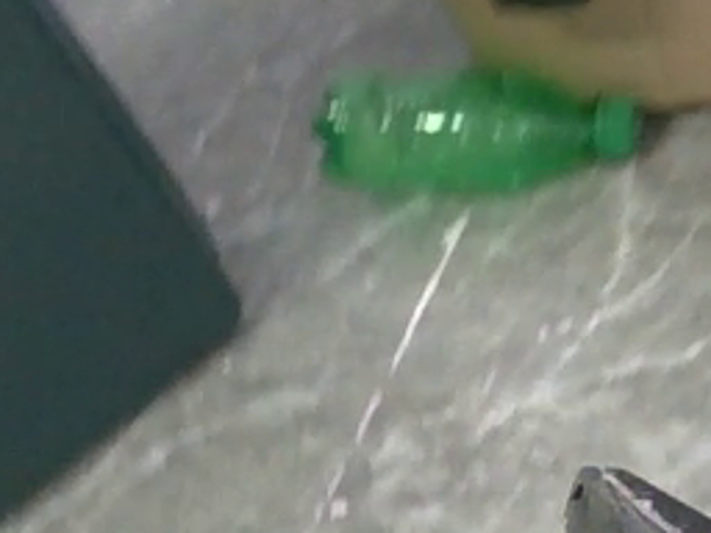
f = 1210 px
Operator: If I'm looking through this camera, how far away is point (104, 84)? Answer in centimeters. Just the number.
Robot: 55.3
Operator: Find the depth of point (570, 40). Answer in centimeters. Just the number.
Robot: 58.6
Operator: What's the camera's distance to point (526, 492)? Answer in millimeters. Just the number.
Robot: 499
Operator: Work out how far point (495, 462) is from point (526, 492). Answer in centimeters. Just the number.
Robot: 2.3
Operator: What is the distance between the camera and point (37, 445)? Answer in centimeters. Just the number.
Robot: 61.0
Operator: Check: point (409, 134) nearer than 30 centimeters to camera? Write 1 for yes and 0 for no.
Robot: 0
